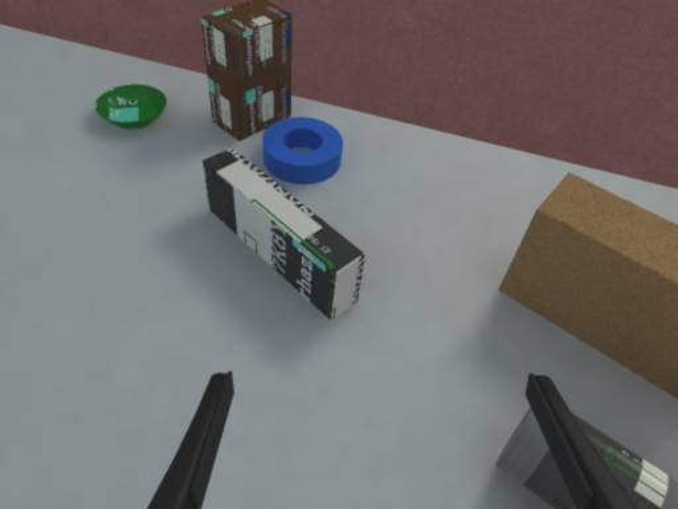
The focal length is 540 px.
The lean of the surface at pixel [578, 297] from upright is 0 degrees.
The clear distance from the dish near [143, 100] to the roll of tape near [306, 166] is 9.3 cm.
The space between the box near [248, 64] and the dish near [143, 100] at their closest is 3.8 cm.
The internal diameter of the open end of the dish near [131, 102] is 5.6 cm.
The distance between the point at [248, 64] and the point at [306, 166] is 9.1 cm.
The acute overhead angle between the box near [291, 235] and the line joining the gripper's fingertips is 45 degrees.
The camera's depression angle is 48 degrees.
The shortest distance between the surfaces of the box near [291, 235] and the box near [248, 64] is 6.8 cm.
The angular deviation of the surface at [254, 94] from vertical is 0 degrees.
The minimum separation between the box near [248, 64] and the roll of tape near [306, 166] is 1.8 cm.
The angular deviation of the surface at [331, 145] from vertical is 90 degrees.
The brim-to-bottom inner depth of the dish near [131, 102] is 1.1 cm.
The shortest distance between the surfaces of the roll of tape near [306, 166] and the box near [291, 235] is 3.8 cm.
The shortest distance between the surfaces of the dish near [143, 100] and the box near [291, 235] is 10.9 cm.
